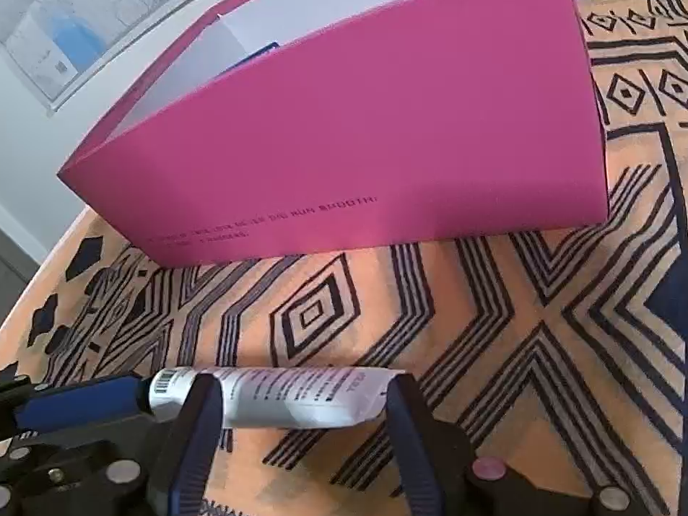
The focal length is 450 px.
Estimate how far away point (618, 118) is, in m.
0.167
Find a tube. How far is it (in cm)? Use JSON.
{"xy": [297, 394], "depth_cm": 13.4}
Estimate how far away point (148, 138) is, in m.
0.191
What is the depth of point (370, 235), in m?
0.203
